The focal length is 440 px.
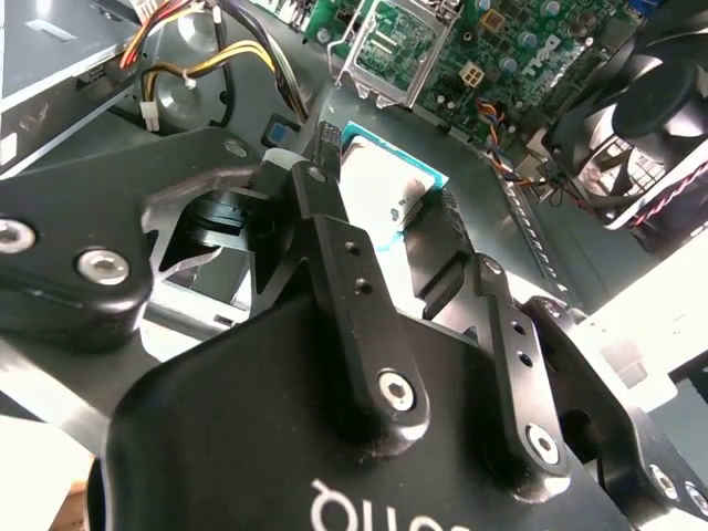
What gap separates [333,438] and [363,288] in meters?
0.030

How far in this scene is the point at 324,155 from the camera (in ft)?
0.422

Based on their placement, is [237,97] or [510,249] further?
[237,97]

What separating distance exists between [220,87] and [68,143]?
101 mm

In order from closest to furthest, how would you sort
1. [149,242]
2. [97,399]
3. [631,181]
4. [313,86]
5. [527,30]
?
1. [97,399]
2. [149,242]
3. [631,181]
4. [527,30]
5. [313,86]

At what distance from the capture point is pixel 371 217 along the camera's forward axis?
0.516 ft

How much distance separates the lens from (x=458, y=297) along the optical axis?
0.406ft

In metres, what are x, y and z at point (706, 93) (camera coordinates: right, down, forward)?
(0.141, -0.068, 0.172)

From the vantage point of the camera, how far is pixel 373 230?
0.161 metres

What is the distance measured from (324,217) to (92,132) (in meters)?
0.257

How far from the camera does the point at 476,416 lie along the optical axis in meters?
0.081

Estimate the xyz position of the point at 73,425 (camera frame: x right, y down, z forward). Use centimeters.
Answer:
(-4.1, 2.4, 6.4)

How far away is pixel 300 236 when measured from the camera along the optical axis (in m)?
0.098

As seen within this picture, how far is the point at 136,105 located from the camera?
29.6 centimetres

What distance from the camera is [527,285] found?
199mm

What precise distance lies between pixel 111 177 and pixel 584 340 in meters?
0.123

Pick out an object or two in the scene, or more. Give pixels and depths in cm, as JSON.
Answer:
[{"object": "cpu", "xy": [381, 188], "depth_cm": 15.0}]

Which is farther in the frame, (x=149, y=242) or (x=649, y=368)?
(x=649, y=368)
